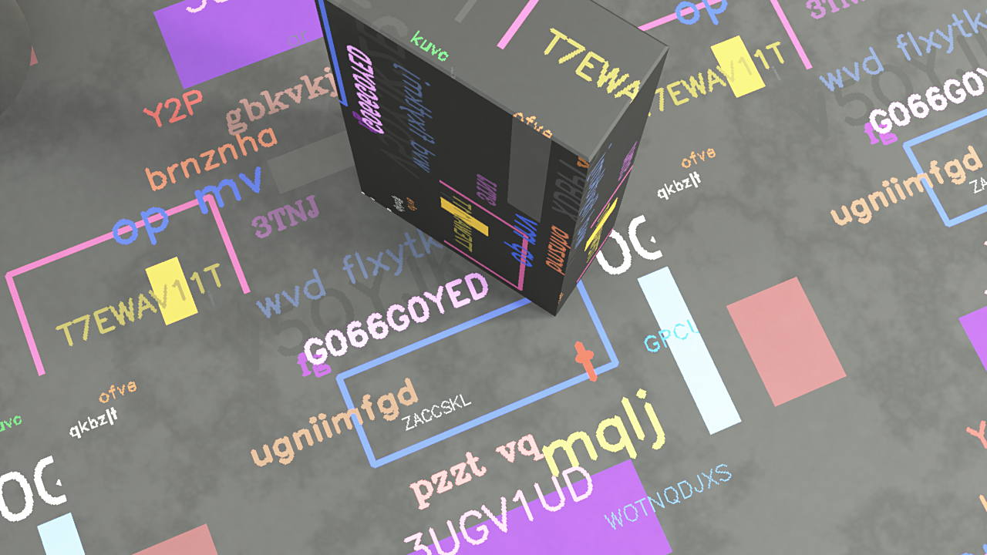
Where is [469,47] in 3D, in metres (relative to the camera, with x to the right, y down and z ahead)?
(-0.007, -0.062, 0.369)

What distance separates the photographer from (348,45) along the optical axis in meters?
0.395

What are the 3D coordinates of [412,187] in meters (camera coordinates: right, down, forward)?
(-0.029, -0.032, 0.485)

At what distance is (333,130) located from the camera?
1.778ft

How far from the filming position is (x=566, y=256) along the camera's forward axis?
0.445m

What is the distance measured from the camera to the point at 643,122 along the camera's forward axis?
416 mm

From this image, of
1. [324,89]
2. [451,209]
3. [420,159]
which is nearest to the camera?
[420,159]

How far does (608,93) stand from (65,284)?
0.256 metres

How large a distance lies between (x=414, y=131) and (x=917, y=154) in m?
0.225

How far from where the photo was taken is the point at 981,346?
1.708 feet

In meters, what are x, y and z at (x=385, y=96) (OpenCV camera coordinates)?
(-0.033, -0.055, 0.415)

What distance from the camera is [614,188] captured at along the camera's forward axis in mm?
451

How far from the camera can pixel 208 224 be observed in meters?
0.531

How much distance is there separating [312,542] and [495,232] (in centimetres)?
13.3

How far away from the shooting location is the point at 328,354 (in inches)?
20.36

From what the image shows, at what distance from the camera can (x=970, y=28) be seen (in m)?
0.557

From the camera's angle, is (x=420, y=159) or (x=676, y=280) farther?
(x=676, y=280)

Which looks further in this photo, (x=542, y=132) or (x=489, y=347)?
(x=489, y=347)

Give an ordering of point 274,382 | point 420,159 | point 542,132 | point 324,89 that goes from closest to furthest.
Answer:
1. point 542,132
2. point 420,159
3. point 274,382
4. point 324,89

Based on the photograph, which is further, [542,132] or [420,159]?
[420,159]

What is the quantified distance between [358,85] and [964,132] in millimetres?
261

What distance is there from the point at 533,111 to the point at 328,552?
0.209m

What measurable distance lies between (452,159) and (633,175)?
128 mm
